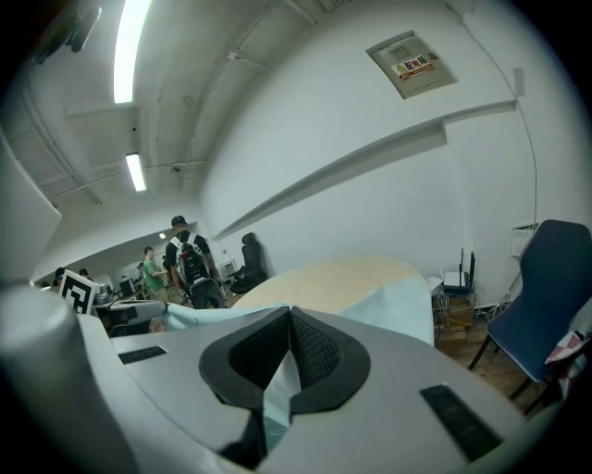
[request] The surface at 374,217 and the surface at 287,257: which one is nearer to the camera?
A. the surface at 374,217
B. the surface at 287,257
[reply] A
[request] How distant is the surface at 413,286 from the surface at 374,217?
A. 0.81 m
B. 1.39 m
[reply] A
[request] From the camera, how far is the surface at 302,213?
A. 1.56 m
B. 2.83 m
C. 0.86 m
[reply] A
